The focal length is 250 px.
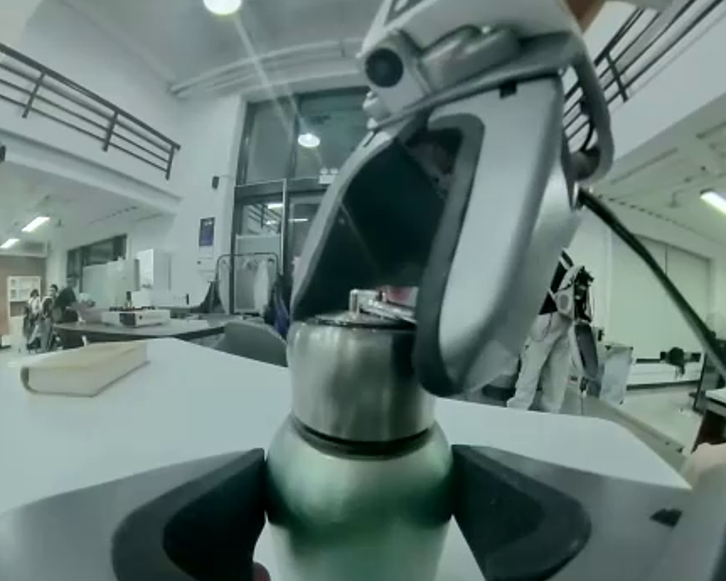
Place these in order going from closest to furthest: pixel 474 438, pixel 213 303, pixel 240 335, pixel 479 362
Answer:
pixel 479 362 → pixel 474 438 → pixel 240 335 → pixel 213 303

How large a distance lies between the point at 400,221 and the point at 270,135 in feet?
14.884

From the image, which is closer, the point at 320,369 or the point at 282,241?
the point at 320,369

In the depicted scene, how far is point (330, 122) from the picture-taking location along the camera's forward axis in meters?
3.607

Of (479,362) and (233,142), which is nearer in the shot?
(479,362)

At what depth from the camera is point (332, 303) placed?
11.2 centimetres

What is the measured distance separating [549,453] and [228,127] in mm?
4844

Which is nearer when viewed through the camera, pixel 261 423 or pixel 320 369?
pixel 320 369

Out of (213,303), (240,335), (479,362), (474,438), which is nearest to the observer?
(479,362)

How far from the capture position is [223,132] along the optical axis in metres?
3.460

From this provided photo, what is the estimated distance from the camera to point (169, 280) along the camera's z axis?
3.411m

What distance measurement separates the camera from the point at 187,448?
0.183m

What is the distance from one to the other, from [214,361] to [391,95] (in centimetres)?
59.6

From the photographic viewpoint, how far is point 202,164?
11.358 feet

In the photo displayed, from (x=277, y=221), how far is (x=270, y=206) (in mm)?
263

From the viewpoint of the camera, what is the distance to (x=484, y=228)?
49mm

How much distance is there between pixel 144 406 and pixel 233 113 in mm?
4724

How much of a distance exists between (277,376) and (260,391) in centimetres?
8.7

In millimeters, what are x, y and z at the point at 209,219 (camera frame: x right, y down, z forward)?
(-2231, -1101, 3412)

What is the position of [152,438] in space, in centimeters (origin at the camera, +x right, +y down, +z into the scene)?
(-21.7, 14.4, 18.6)

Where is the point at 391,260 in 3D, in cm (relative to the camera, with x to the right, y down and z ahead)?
(1.4, -1.5, 12.7)

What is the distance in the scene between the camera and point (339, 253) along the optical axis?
11.3cm

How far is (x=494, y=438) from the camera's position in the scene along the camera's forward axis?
23.3 cm
